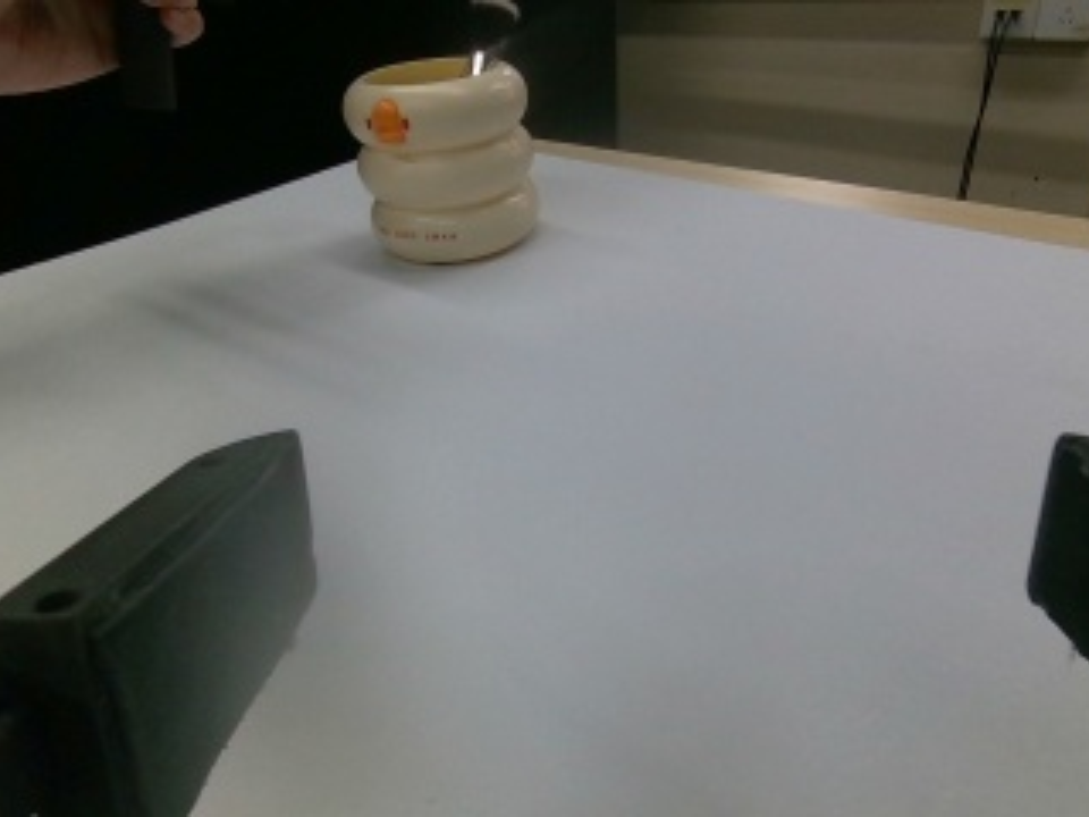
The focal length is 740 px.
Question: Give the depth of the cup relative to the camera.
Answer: About 0.379 metres.

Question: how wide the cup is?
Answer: Somewhere near 0.099 metres.

